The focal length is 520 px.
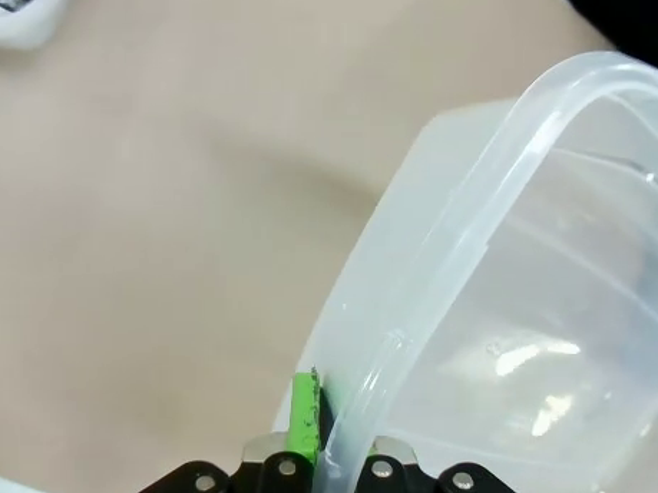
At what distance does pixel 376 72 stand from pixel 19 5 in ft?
0.900

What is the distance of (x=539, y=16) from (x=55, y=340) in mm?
529

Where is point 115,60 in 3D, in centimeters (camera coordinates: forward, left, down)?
(33.7, 15.1, -13.6)

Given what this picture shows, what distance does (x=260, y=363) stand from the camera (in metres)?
0.383

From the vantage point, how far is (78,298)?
33.4 centimetres

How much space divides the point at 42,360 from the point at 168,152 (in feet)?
0.576

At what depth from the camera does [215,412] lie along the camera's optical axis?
1.221 ft

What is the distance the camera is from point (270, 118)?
37.8cm

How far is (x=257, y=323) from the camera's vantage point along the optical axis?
1.248ft

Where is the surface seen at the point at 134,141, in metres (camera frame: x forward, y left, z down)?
(0.344, 0.136, -0.076)

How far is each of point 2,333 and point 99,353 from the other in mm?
75

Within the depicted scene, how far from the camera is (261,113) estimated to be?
37.6cm

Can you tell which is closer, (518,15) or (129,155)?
(129,155)

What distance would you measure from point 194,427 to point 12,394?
141 millimetres

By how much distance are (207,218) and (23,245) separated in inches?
5.29

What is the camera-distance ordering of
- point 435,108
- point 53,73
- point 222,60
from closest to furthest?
point 53,73 → point 222,60 → point 435,108

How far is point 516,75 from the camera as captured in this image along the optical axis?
0.458 meters

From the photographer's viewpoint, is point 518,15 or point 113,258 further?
point 518,15

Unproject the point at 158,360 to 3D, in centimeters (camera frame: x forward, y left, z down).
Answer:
(35.6, 12.3, 8.2)

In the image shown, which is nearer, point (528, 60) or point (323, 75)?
point (323, 75)

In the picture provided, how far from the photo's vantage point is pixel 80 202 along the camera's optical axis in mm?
333

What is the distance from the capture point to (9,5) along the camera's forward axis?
27.2 centimetres

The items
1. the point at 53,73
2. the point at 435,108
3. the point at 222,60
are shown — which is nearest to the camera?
the point at 53,73
